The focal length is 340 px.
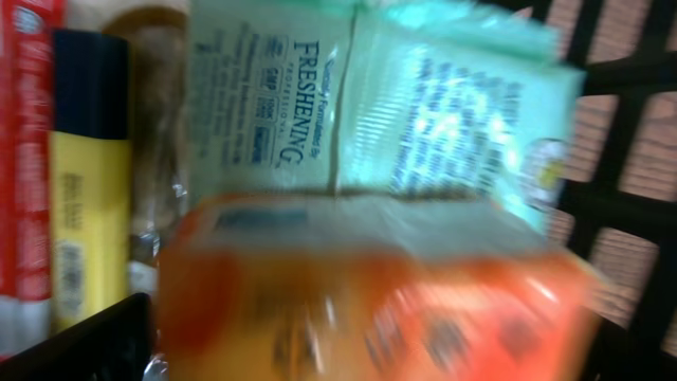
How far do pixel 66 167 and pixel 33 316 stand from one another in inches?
2.22

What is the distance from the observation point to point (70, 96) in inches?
4.47

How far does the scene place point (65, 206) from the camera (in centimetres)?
11.9

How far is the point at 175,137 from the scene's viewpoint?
12.8cm

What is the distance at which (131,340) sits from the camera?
8.2 centimetres

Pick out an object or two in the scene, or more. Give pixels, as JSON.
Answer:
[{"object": "mint green pouch", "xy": [370, 106]}, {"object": "blurred orange box", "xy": [370, 286]}]

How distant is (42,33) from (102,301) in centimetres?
9.5

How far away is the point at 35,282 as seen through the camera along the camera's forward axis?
0.12 m

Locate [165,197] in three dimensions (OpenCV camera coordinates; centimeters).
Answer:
(-6.7, 0.2, 13.2)

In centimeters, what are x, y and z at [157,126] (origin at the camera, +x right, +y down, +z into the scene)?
(-6.7, -2.4, 12.6)

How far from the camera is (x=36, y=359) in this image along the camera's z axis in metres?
0.06

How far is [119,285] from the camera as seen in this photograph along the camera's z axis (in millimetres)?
129

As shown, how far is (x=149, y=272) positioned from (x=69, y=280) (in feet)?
0.09

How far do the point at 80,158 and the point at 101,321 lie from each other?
0.07m

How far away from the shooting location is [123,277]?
13.0 centimetres
